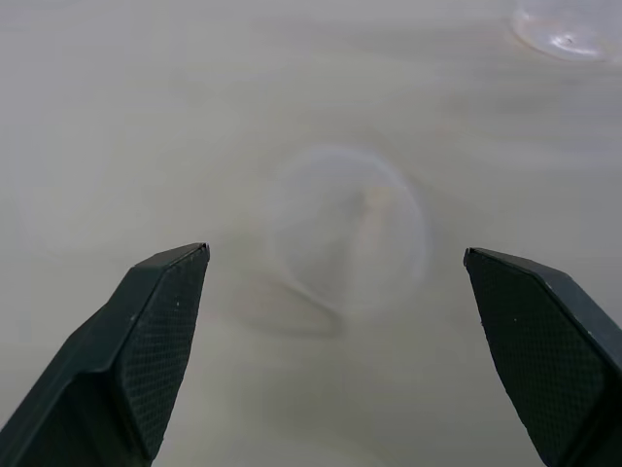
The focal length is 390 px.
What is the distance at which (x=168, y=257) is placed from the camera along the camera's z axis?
0.269ft

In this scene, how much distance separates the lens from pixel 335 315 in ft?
0.441

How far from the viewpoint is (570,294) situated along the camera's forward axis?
0.067 m

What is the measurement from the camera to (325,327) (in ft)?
0.428

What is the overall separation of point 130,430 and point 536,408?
2.78 inches

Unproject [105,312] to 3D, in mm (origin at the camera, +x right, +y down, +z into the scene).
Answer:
(-34, 13, 63)

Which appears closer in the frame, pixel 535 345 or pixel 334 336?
pixel 535 345

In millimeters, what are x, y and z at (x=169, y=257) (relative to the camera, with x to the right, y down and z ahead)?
(-30, 5, 82)

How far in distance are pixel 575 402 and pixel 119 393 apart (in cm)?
7.1

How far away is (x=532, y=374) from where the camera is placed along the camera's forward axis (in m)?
0.071

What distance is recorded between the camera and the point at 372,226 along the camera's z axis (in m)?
0.160

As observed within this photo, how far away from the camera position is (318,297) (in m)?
0.140

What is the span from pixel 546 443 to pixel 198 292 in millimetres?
77

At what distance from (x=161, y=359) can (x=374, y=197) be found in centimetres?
12.1

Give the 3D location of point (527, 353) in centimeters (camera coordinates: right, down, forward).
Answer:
(4.1, 2.3, 7.3)

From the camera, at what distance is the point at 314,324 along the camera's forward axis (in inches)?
5.16

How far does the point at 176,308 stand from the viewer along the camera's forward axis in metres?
0.076

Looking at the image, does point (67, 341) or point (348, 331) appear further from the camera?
point (348, 331)
